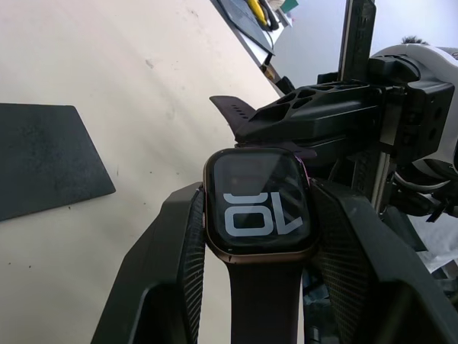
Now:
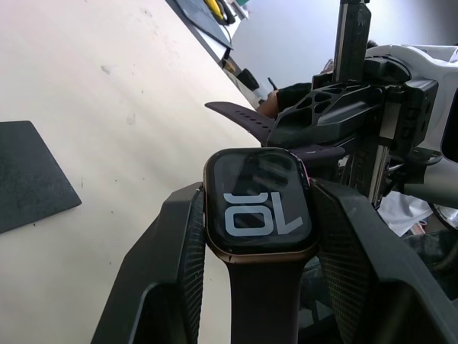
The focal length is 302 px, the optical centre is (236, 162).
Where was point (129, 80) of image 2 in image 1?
[171, 76]
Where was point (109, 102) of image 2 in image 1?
[150, 95]
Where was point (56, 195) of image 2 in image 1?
[91, 180]
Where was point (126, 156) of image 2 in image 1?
[162, 149]
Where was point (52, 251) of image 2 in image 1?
[83, 235]
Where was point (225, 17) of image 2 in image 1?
[268, 23]
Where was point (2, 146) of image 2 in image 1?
[47, 127]
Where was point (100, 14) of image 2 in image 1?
[149, 11]
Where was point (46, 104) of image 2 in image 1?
[90, 91]
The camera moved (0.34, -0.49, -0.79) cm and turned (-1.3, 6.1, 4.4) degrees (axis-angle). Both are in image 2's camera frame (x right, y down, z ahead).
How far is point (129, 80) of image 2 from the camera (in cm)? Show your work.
In image 1: (171, 76)
Lens distortion: small
Without the rotation = (171, 76) rotated by (1.3, -6.1, -4.4) degrees = (129, 72)
Parallax in y = 72 − 80 = -8 px, too small to triangulate
Estimated depth ≈ 28.9 cm
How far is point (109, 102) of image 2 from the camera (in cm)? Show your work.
In image 1: (150, 95)
Lens distortion: small
Without the rotation = (150, 95) rotated by (1.3, -6.1, -4.4) degrees = (108, 93)
Parallax in y = 93 − 102 = -9 px, too small to triangulate
Estimated depth ≈ 24.9 cm
